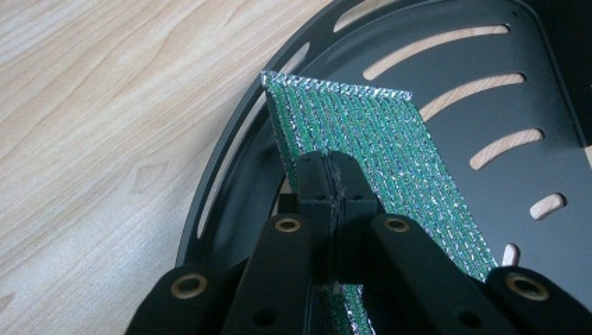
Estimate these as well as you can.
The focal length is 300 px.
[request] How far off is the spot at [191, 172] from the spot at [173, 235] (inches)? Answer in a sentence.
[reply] Measured in 3D, the distance from the spot at [173, 235] to the spot at [191, 172] is 1.3 inches.
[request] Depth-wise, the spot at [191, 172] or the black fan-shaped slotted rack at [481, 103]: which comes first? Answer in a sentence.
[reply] Out of the spot at [191, 172] and the black fan-shaped slotted rack at [481, 103], closest to the camera is the spot at [191, 172].
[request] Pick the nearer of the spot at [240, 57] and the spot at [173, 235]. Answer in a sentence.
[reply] Of the spot at [173, 235] and the spot at [240, 57], the one nearer the lens is the spot at [173, 235].
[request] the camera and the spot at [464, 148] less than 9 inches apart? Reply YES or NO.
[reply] YES
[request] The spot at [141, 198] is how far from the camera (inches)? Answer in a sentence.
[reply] The spot at [141, 198] is at a depth of 5.8 inches.
